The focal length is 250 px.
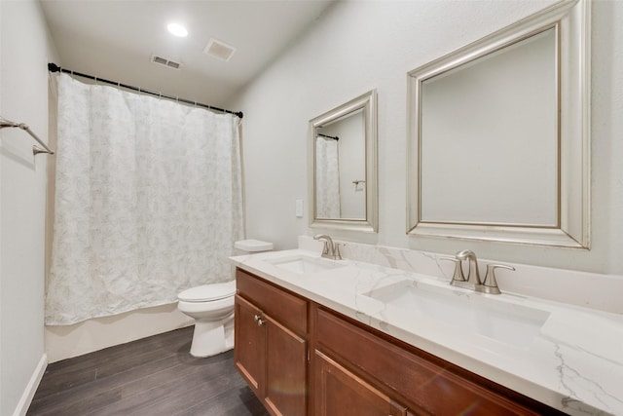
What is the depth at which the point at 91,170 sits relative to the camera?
1.94m

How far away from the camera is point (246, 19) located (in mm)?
1698

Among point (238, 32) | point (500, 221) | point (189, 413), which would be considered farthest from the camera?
point (238, 32)

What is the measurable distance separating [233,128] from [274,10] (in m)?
1.22

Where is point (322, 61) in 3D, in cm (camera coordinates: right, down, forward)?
(7, -97, 164)

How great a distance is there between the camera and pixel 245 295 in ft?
4.55

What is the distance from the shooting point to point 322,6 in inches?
62.7

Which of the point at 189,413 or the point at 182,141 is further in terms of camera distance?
the point at 182,141

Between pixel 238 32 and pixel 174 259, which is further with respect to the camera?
pixel 174 259

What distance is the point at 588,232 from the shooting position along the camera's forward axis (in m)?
0.73

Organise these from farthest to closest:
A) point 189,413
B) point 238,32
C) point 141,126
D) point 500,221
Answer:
point 141,126
point 238,32
point 189,413
point 500,221

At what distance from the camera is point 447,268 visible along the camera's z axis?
1.00 metres

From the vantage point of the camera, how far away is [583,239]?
740 mm

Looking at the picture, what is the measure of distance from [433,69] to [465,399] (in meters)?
1.17

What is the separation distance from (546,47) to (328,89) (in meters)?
1.06

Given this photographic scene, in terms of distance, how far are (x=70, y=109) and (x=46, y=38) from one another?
47cm

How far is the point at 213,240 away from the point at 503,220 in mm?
2303

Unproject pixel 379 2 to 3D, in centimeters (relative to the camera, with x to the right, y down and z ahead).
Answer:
(35, -107, 129)

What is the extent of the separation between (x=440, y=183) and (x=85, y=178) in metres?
2.43

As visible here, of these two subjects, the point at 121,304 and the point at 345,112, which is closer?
the point at 345,112

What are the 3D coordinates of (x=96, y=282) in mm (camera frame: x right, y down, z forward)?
(-1688, 582, 1946)

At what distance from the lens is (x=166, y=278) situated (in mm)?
2223

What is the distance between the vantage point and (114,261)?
199 centimetres
